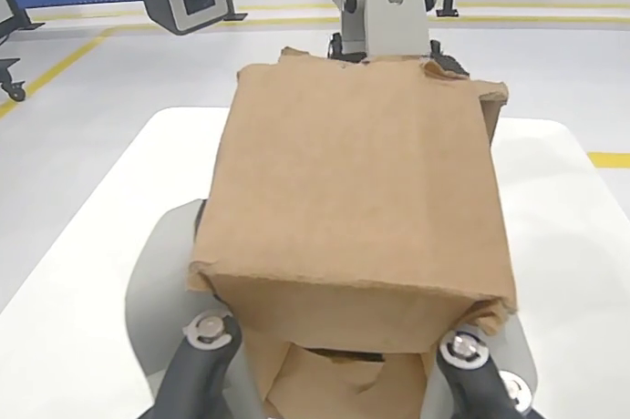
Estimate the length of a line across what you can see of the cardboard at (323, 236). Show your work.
Physical size ≈ 6.6 cm
Endpoints: (200, 223), (509, 258)
Size in pixels = √((509 - 200)² + (258 - 223)²) = 311 px
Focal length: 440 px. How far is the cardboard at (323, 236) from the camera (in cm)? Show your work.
Distance from the camera = focal length × physical size / size in pixels = 440 × 6.6 / 311 = 9.3 cm
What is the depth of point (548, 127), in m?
0.606
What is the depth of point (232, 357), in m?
0.087
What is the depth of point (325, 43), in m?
2.512
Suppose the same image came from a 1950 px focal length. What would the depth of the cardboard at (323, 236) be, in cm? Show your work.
Distance from the camera = focal length × physical size / size in pixels = 1950 × 6.6 / 311 = 41.4 cm
